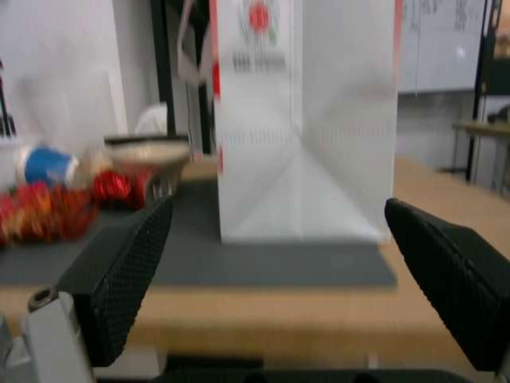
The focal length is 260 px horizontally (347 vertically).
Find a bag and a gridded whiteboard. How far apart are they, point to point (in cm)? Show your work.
Bag: pixel (305, 80), depth ≈ 26.5 cm
Gridded whiteboard: pixel (440, 38), depth ≈ 227.4 cm
Difference across the image ≈ 184.4 cm
Depth difference = 227.4 - 26.5 = 200.9 cm
Straight-line distance = √(difference across the image² + depth difference²) = √(184.4² + 200.9²) = 272.7 cm
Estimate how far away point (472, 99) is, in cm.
254.8
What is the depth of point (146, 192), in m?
0.397
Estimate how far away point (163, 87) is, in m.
0.958
